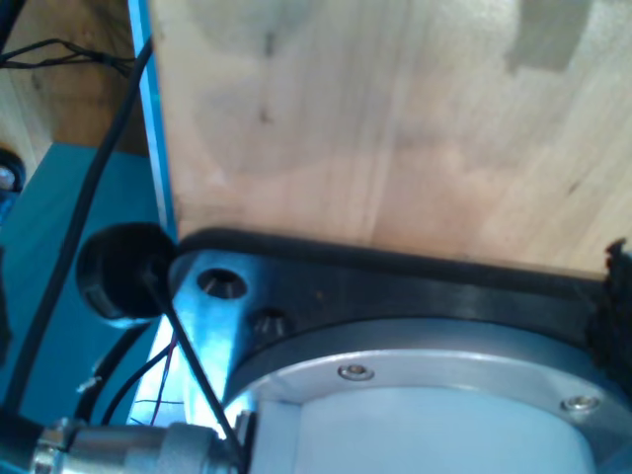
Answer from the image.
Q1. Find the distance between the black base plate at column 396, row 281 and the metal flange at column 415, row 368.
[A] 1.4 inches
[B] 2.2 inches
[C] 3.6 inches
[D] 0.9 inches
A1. D

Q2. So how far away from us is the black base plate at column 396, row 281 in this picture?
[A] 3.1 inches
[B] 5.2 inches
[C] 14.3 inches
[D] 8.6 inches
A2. B

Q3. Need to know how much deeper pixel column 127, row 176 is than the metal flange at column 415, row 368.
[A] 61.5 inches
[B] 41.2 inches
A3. B

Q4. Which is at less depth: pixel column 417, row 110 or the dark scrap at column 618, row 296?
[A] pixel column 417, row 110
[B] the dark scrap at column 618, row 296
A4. A

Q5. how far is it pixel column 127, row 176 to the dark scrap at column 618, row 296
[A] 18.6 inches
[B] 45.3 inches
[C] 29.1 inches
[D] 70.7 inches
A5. B

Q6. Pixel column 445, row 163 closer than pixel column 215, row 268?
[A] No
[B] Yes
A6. B

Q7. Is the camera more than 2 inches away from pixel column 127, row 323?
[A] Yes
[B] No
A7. A

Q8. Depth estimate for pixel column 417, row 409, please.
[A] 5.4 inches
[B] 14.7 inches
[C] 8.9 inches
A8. A

